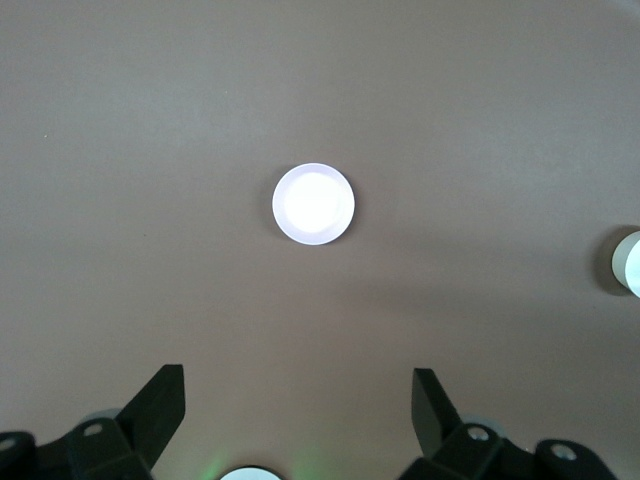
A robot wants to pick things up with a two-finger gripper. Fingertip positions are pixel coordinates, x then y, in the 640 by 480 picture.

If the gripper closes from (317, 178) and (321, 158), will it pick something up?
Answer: Yes

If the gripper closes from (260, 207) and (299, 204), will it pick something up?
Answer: Yes

